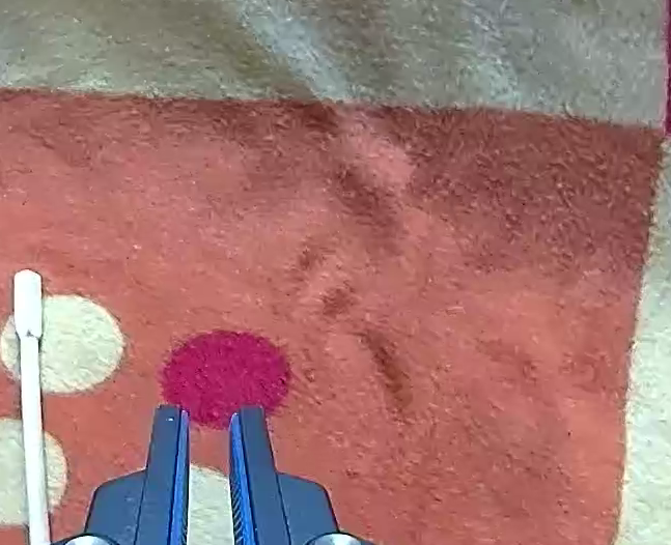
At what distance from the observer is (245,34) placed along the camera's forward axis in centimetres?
19.4

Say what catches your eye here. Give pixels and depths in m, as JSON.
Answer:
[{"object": "chopstick", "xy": [31, 411], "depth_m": 0.166}]

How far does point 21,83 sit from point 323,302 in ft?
0.450

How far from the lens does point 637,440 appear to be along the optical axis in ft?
0.522

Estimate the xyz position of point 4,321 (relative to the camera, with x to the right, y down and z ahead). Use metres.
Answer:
(-0.102, 0.016, 0.179)

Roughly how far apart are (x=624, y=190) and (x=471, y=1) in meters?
0.073

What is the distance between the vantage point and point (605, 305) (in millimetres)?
174

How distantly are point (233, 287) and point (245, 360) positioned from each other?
2.2 centimetres

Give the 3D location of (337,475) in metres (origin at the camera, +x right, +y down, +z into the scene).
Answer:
(0.002, 0.052, 0.159)

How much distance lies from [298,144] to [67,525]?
5.15 inches

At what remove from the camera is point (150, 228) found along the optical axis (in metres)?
0.188

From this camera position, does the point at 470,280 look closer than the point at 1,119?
Yes

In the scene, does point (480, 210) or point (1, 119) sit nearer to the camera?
point (480, 210)

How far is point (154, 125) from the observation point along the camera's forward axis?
0.200 m

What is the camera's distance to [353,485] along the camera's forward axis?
158 millimetres

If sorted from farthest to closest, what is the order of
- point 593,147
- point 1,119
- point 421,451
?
point 1,119, point 593,147, point 421,451

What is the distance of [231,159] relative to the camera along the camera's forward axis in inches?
7.70

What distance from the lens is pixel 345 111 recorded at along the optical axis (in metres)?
0.193
